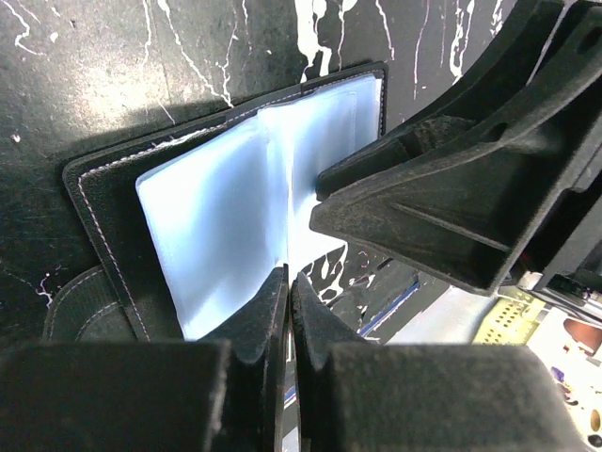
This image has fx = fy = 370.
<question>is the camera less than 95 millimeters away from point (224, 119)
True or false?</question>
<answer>false</answer>
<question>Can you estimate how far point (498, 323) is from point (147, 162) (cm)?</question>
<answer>roughly 76.2 centimeters</answer>
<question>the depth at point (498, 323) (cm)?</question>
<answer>roughly 71.1 centimeters</answer>
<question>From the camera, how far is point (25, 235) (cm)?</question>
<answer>roughly 11.4 centimeters</answer>
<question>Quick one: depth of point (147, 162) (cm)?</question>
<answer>roughly 13.0 centimeters</answer>
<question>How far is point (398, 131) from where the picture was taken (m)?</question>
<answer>roughly 0.172 meters</answer>
